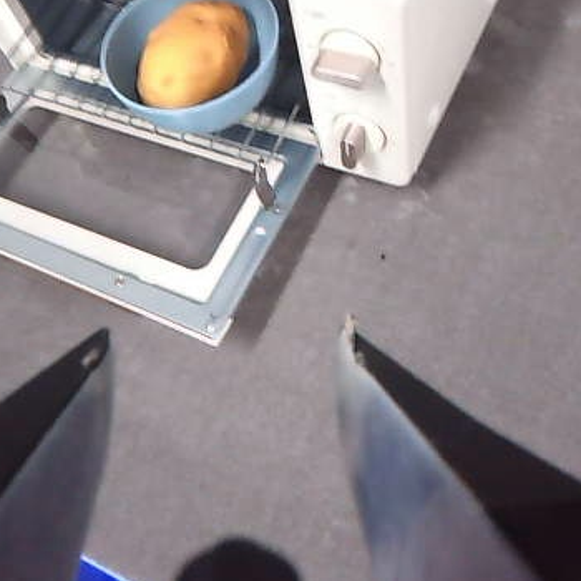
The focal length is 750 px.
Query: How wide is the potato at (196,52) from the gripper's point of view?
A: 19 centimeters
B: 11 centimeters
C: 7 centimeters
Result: C
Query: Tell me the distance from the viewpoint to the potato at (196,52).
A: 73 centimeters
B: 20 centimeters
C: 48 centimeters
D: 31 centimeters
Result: C
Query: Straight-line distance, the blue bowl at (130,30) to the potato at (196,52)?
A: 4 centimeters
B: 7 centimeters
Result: B
